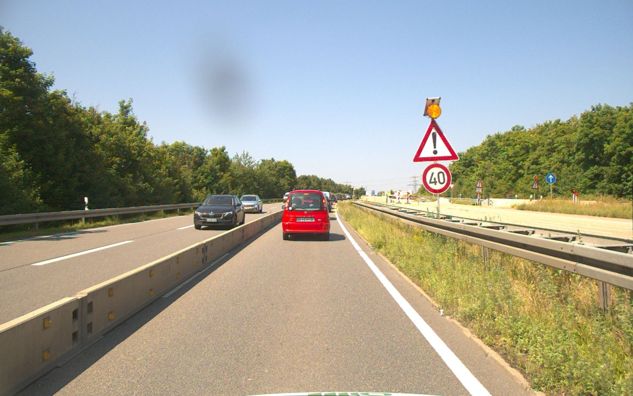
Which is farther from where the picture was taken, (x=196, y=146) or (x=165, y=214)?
(x=196, y=146)

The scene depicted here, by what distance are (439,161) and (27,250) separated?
36.9 feet

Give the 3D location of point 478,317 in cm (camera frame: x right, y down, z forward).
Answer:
(183, 136, 621)

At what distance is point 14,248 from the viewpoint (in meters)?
14.9

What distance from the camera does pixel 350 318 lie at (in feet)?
22.2

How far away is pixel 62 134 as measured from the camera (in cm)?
2767

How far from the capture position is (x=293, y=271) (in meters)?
10.8

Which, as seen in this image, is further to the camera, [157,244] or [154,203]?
[154,203]

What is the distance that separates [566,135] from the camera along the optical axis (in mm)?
61927

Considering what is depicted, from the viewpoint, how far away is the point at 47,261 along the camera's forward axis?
12010mm

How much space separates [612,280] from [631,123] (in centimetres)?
5241

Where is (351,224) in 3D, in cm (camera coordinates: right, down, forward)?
(144, 137, 2591)

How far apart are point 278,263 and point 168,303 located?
4706 mm

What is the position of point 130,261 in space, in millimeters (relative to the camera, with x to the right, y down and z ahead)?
(-4347, 1454, 12123)

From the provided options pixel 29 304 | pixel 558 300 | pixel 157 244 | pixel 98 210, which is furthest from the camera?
pixel 98 210

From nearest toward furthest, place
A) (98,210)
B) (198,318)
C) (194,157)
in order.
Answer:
(198,318) < (98,210) < (194,157)

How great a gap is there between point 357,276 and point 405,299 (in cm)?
236

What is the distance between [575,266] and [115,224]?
80.1ft

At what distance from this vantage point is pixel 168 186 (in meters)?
43.9

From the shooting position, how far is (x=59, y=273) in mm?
10366

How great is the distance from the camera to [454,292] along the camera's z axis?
24.4 feet

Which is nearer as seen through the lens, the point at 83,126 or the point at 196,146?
the point at 83,126

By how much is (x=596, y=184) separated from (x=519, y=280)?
178ft
